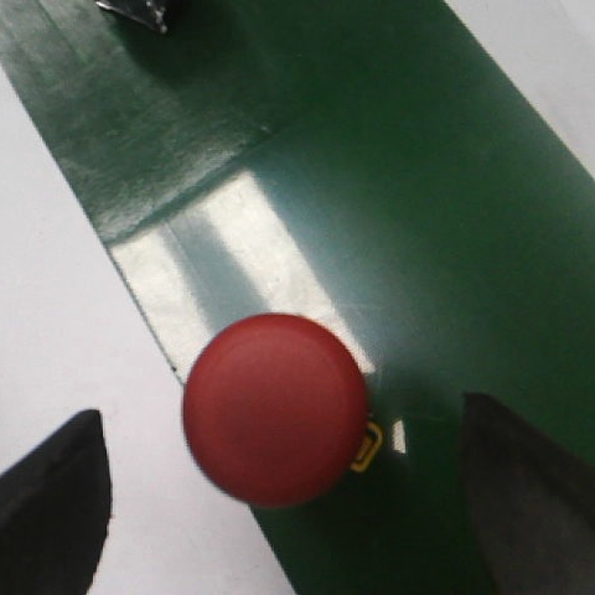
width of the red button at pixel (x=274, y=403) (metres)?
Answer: Roughly 0.028m.
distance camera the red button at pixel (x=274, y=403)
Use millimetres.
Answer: Roughly 91mm.
